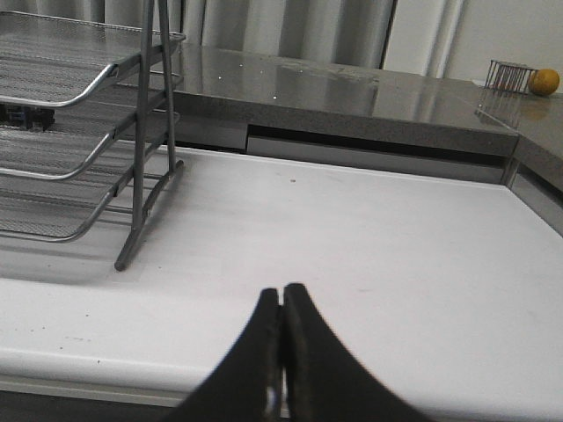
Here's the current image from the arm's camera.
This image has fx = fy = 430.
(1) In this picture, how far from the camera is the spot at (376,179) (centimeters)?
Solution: Roughly 71.9 cm.
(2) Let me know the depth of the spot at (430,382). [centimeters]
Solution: Around 34.7 cm.
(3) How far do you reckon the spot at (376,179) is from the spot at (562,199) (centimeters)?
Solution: My estimate is 26.7 cm.
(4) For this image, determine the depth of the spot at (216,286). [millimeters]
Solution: Close to 422 mm.
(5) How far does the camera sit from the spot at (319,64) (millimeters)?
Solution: Close to 1202 mm.
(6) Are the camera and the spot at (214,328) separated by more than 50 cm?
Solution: nope
